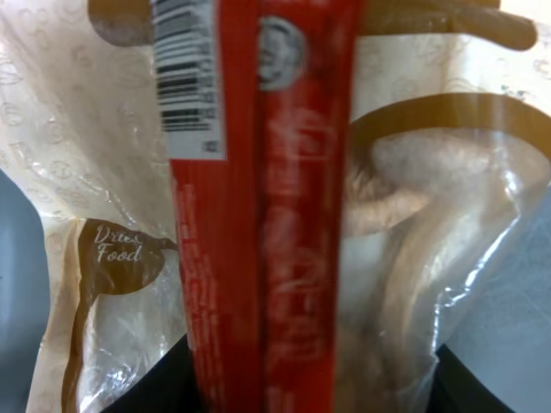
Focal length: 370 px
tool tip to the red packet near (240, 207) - 4.9 cm
